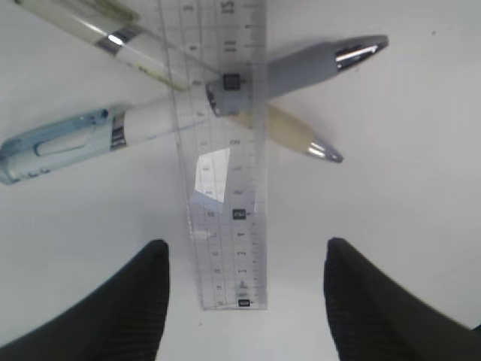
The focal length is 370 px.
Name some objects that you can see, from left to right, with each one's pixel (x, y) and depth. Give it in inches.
light blue pen: [55, 146]; 5.1 in
clear plastic ruler: [222, 160]; 5.0 in
beige pen: [283, 128]; 5.3 in
gray pen: [319, 63]; 4.4 in

